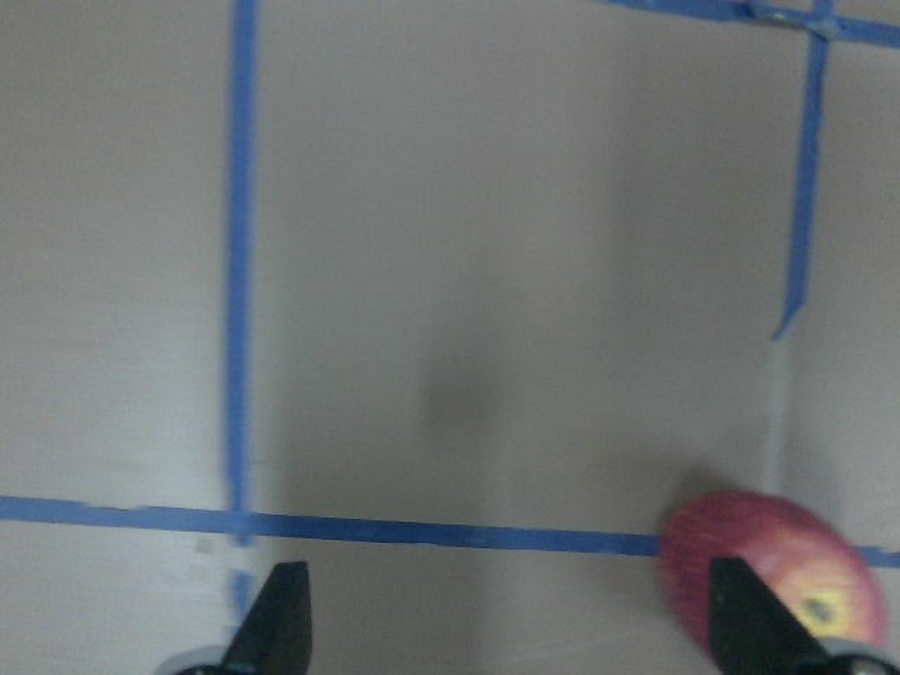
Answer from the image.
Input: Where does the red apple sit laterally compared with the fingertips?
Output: Looks like 0.142 m to the right.
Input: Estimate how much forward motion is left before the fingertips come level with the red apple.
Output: Something like 0.134 m.
